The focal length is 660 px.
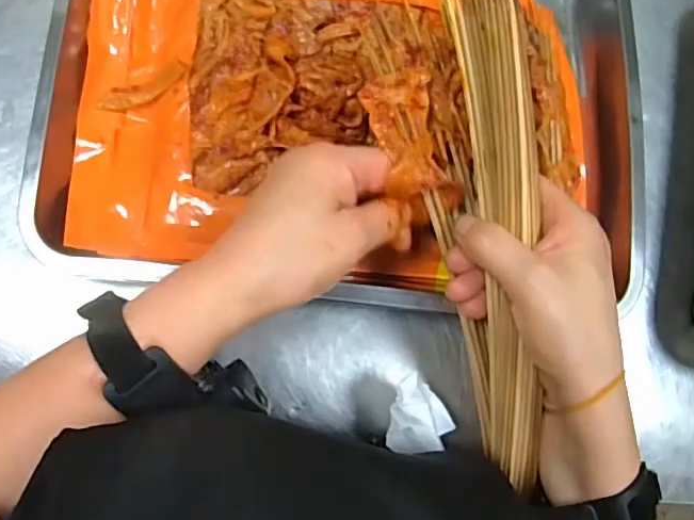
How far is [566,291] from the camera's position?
28.8 centimetres

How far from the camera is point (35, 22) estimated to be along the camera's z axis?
0.429 meters

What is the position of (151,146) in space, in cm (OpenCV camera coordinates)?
(-12.3, -7.4, 40.5)

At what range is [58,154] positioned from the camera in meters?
0.392

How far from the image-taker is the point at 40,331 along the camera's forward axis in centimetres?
39.2

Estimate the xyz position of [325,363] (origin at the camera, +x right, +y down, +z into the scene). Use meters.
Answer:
(-0.013, 0.064, 0.406)

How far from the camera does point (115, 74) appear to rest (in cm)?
41.4

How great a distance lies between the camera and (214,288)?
0.958ft

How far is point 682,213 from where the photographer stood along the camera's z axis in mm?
454

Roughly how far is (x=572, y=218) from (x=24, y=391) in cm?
27.5

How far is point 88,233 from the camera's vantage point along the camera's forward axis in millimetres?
385

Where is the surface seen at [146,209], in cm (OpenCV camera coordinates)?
(-12.4, -3.3, 39.7)

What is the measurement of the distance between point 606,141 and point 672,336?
146 mm

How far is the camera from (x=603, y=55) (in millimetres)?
429
